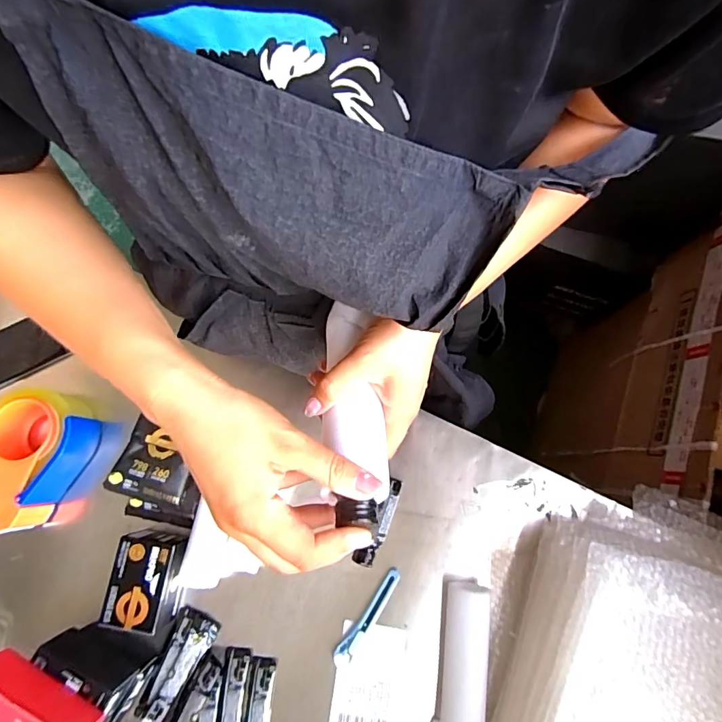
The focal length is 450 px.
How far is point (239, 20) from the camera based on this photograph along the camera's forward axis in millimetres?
160

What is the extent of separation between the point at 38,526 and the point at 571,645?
65.4 centimetres

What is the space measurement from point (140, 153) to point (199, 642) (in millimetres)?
570

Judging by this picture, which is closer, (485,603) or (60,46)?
(60,46)

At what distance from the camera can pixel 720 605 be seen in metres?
0.436

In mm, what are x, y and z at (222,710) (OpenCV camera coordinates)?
(-164, 420, 542)

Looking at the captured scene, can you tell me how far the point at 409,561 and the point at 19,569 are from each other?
511mm

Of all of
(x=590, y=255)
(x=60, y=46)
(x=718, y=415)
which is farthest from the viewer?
(x=590, y=255)

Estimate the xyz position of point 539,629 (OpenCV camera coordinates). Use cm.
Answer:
(19.7, 29.5, 47.6)

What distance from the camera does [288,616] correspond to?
0.562 m

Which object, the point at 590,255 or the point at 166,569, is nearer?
the point at 166,569

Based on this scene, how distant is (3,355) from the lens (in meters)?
0.715

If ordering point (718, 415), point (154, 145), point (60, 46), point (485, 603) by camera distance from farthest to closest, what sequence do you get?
point (718, 415) > point (485, 603) > point (154, 145) > point (60, 46)

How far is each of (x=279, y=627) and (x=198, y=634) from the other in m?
0.100

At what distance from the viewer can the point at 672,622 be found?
0.432 metres

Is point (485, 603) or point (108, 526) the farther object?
point (108, 526)

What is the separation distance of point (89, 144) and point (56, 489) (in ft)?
1.701

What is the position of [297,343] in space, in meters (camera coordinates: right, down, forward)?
(-0.058, -0.016, 0.427)

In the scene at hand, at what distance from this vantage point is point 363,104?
7.63 inches

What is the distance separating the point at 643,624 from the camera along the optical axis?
434mm

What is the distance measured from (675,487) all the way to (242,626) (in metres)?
0.613

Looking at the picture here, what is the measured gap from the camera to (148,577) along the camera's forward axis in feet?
1.740

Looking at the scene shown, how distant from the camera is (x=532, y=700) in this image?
45.2 centimetres
